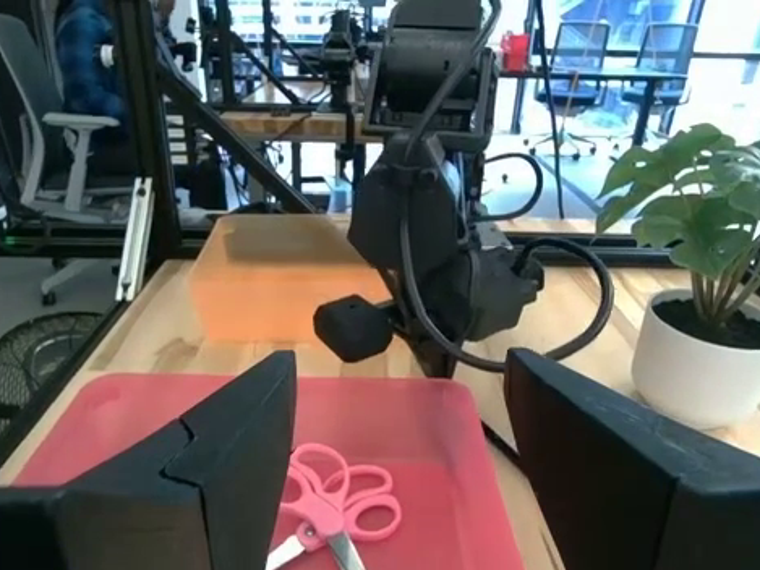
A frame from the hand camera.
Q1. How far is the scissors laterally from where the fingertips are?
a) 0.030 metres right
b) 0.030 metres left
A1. b

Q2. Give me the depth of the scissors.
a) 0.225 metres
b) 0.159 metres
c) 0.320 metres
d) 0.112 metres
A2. c

